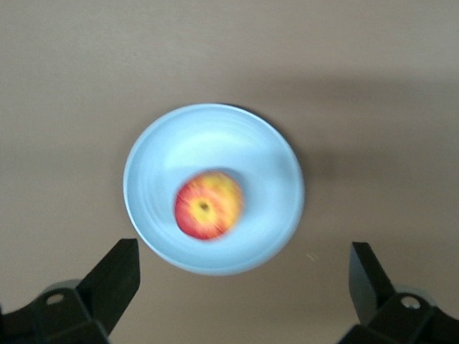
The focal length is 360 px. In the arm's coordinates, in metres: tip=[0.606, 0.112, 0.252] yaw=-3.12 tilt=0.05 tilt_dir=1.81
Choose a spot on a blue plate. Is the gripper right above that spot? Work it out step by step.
Blue plate: pixel (163, 161)
Going straight down, the gripper lands at: (256, 152)
Error right in the picture: about -0.108 m
Error up in the picture: about -0.009 m
Picture right, in the arm's axes = (cos(yaw), sin(yaw)) = (cos(-3.12), sin(-3.12)) = (-1.000, -0.022)
Picture up, in the arm's axes = (-sin(yaw), cos(yaw)) = (0.022, -1.000)
Move = error right * picture right + error up * picture up = -0.108 * (-1.000, -0.022) + (-0.009) * (0.022, -1.000) = (0.108, 0.011) m
Target = tip + move = (0.606, 0.112) + (0.108, 0.011) = (0.714, 0.123) m
Distance to move = sqrt(0.108^2 + 0.011^2) = 0.109 m
Lined up (within 0.02 m)? 0.109 >= 0.02, so no
